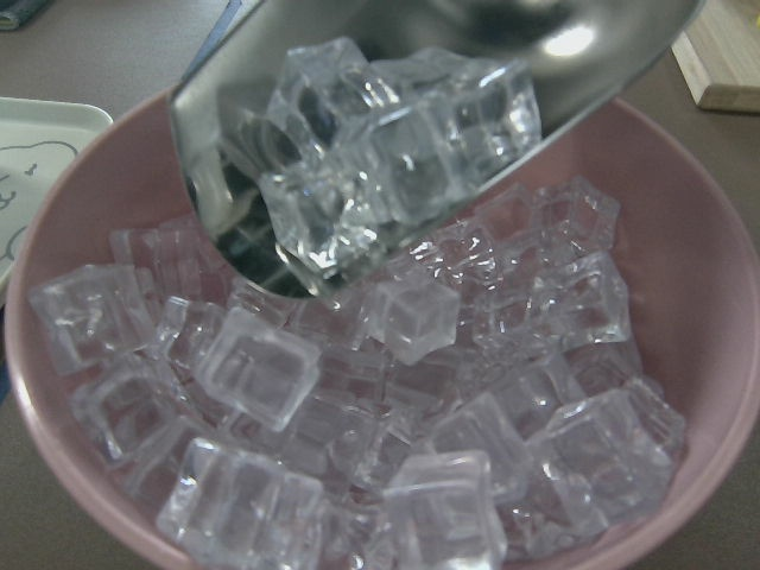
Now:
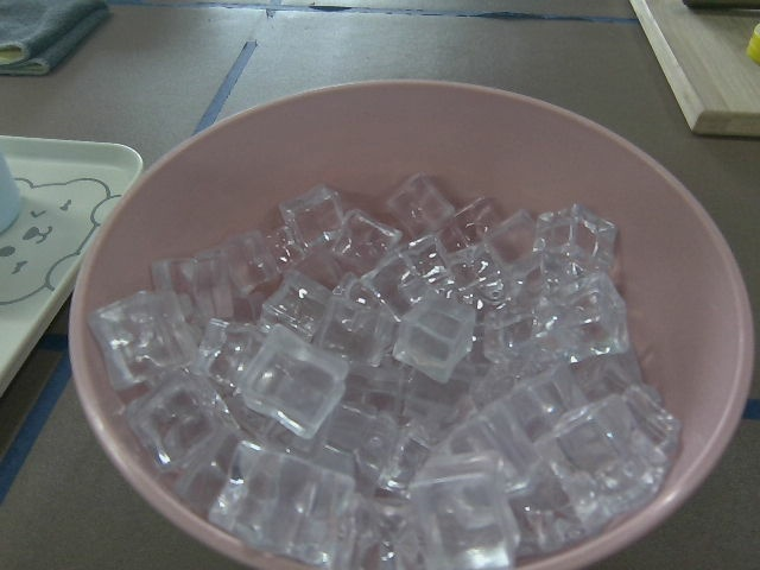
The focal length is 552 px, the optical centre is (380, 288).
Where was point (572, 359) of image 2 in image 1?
[568, 346]
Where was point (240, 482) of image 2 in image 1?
[192, 483]
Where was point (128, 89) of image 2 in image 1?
[102, 47]
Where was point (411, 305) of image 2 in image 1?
[395, 285]
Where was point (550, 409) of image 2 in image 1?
[543, 401]
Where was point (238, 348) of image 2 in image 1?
[199, 329]
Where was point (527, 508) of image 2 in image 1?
[515, 511]
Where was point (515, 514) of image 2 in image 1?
[502, 518]
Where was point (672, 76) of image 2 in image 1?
[679, 47]
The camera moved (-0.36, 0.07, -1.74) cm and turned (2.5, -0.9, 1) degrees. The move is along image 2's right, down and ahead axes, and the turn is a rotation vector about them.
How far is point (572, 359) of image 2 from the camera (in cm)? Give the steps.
In image 1: (568, 346)
Lens distortion: small
With the camera's turn undone = (568, 346) rotated by (-2.5, 0.9, -1) degrees = (580, 367)
Disparity in x = 580 - 572 = 8 px, too small to triangulate
Estimated depth ~ 19.3 cm
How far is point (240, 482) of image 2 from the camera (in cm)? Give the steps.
In image 1: (192, 483)
Lens distortion: small
With the camera's turn undone = (192, 483) rotated by (-2.5, 0.9, -1) degrees = (202, 513)
Disparity in x = 202 - 240 = -38 px
Pixels from centre = 202 - 380 = -178 px
Depth = (focal length * move right - pixels from centre * move ahead) / disparity = (552 * (-0.36) - (-178) * (-1.74)) / (-38) = (-198.72 - 309.72) / (-38) = -508.44 / (-38) = 13.4 cm
